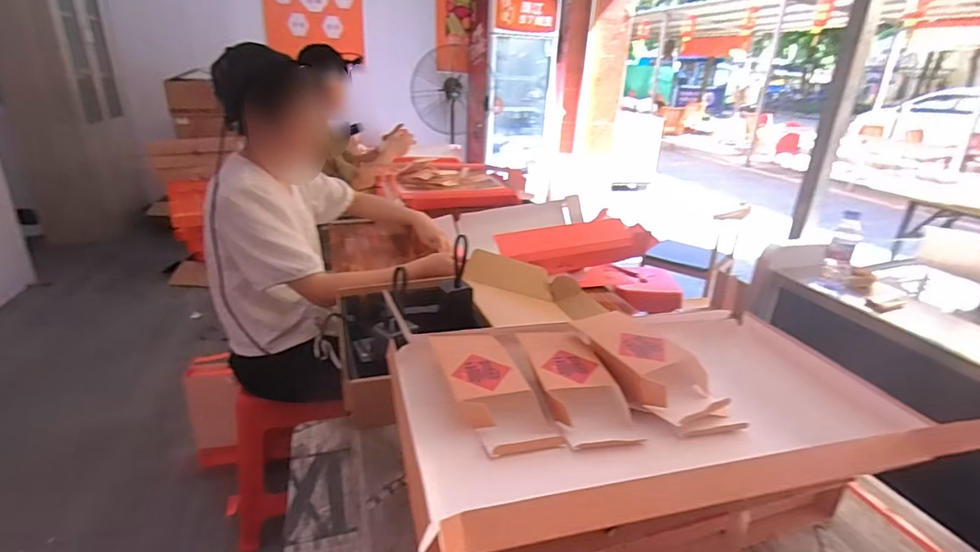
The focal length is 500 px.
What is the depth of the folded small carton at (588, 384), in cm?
58.1
